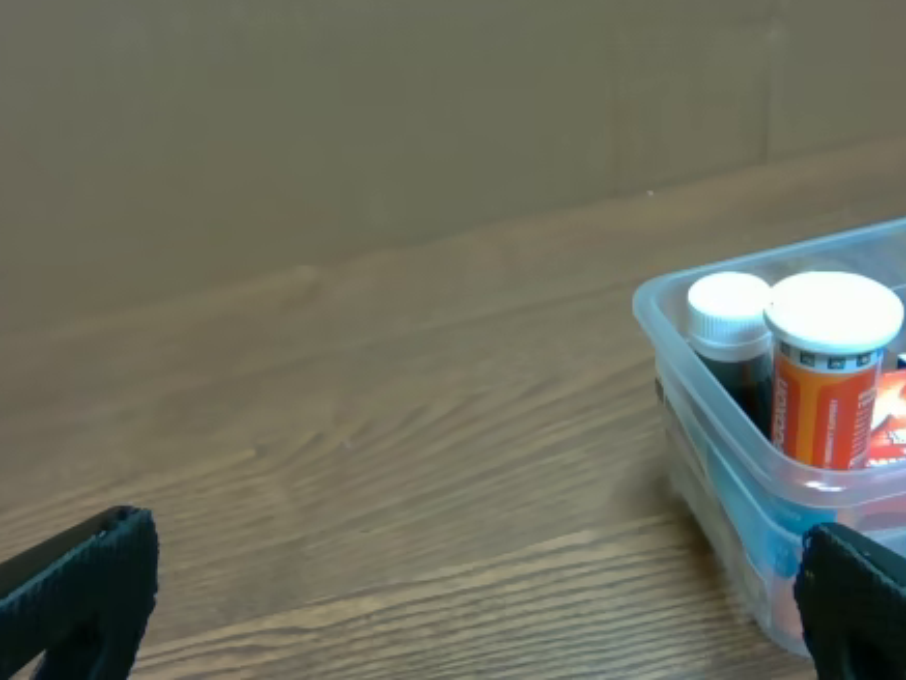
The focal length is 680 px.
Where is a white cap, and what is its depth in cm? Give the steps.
Location: (728, 295)
Edges: (729, 272), (729, 361)
Apparent size = 361 - 272 = 89 px
True size: about 3.3 cm
Depth = focal length * true size / apparent size = 680 * 3.3 / 89 = 25.2 cm
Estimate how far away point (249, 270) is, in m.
0.600
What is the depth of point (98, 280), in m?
0.584
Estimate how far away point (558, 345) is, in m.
0.435
